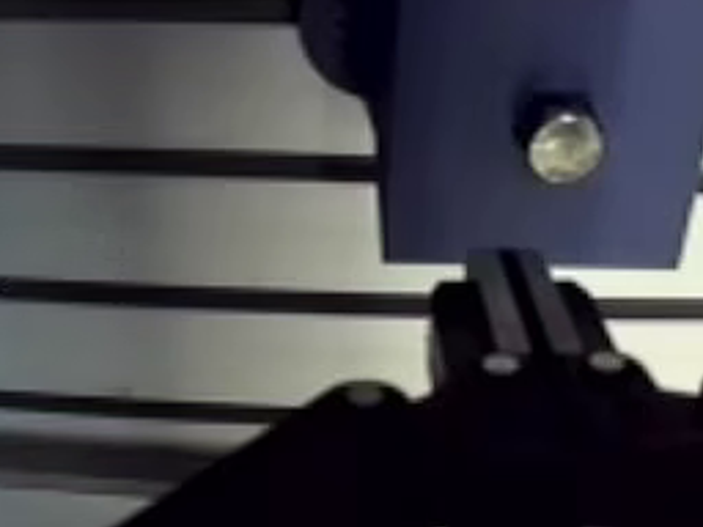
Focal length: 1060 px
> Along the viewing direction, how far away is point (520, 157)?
236 millimetres
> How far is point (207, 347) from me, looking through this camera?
355 millimetres
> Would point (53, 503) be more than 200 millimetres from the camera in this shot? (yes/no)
Yes
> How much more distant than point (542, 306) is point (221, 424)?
219 millimetres
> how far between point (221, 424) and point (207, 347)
37 millimetres
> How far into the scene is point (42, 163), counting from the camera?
319 millimetres
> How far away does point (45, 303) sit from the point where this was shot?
345 millimetres
